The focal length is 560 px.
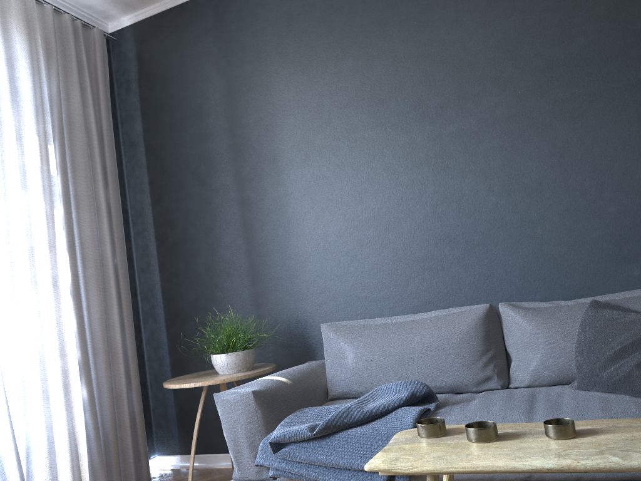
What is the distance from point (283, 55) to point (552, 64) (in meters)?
1.49

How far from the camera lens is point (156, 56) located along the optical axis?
3.67 m

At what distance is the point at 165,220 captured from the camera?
3606mm

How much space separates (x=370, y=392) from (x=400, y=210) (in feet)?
3.46

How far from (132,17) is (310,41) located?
136 centimetres

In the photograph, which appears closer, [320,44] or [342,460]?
[342,460]

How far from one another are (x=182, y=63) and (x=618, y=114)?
2.56 m

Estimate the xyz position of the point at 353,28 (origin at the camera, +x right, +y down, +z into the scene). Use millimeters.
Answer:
(185, -1244, 3128)

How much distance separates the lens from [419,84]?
9.74 ft

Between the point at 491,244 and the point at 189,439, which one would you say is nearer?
the point at 491,244

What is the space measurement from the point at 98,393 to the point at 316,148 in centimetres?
182

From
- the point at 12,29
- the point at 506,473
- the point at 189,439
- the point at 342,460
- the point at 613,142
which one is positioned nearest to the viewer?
the point at 506,473

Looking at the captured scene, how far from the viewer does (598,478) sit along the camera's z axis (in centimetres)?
173

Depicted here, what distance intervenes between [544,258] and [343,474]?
4.74 feet

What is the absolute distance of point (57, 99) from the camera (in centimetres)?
305

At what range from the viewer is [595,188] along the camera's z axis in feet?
8.59

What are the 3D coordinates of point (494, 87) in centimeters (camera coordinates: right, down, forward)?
(88, -82, 281)

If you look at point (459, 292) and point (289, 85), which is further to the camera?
point (289, 85)

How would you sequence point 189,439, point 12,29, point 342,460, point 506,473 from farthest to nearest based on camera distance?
point 189,439 > point 12,29 > point 342,460 > point 506,473

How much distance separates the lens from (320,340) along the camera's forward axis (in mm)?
3149

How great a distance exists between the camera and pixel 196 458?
3450 mm

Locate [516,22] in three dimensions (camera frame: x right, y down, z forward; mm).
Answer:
(980, -1135, 2782)

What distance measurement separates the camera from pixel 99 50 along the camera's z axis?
11.2ft
